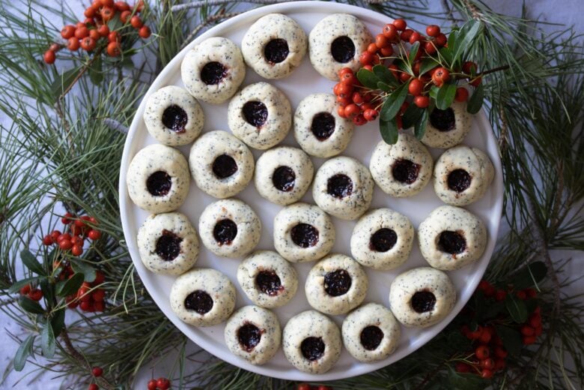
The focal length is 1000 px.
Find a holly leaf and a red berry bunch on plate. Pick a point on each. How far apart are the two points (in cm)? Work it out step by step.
Holly leaf: at (394, 102), depth ~ 64.0 cm
Red berry bunch on plate: at (411, 77), depth ~ 64.6 cm
Offset across the image ~ 2.0 cm
Depth offset = 64.6 - 64.0 = 0.6 cm
Straight-line distance = sqrt(offset across the image**2 + depth offset**2) = sqrt(2.0**2 + 0.6**2) = 2.1 cm
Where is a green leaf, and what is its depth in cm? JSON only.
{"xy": [23, 353], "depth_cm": 68.8}
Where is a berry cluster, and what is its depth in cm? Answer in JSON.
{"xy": [412, 76], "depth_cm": 64.5}
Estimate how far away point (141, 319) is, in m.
0.752
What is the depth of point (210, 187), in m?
0.675
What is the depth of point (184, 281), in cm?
68.2
